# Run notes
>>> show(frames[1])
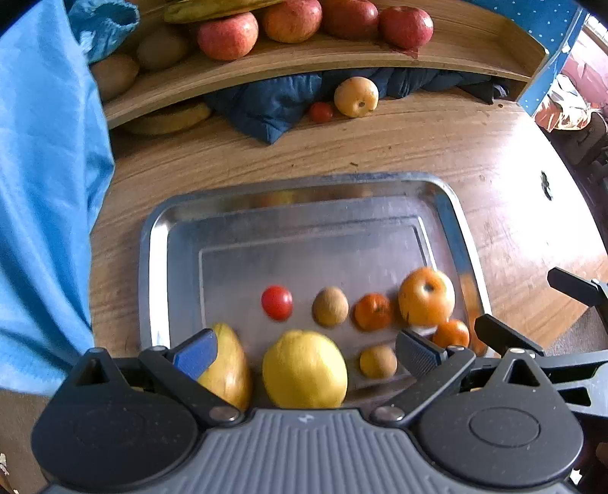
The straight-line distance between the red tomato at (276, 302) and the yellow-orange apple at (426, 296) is 11 centimetres.
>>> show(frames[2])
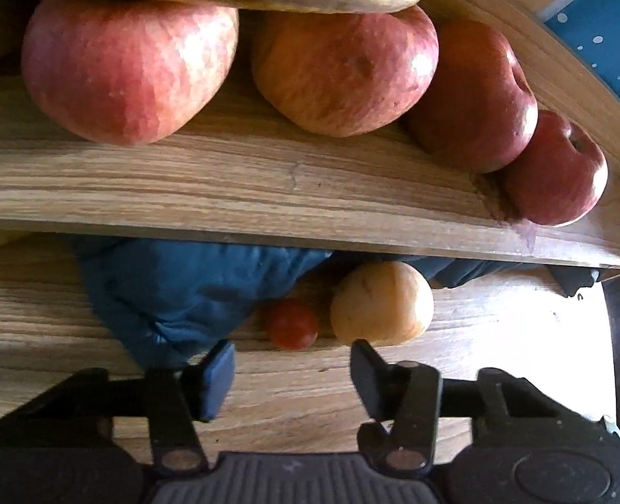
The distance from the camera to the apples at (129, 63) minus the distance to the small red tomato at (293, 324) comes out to -10 centimetres.
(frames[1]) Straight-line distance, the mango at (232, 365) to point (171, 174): 20 centimetres.
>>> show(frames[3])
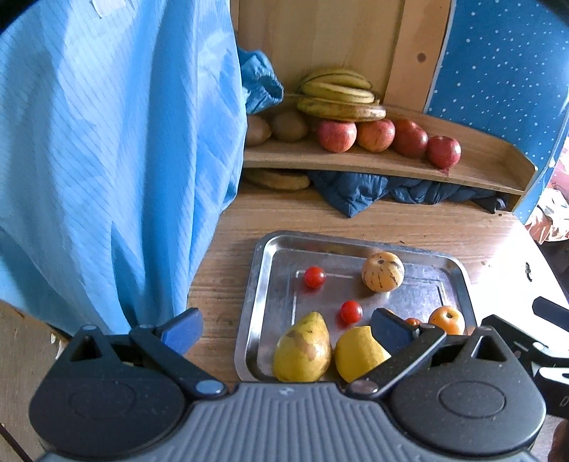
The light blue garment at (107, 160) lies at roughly 14 centimetres from the camera.
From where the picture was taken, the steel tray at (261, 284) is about 29 centimetres away.
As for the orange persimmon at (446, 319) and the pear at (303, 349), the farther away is the orange persimmon.
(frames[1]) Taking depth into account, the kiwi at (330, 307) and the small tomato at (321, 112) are 21 centimetres apart.
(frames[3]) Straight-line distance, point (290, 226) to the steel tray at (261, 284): 11 centimetres.
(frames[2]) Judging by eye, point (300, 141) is 14 centimetres from the camera.
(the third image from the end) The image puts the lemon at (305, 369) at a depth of 16 centimetres.
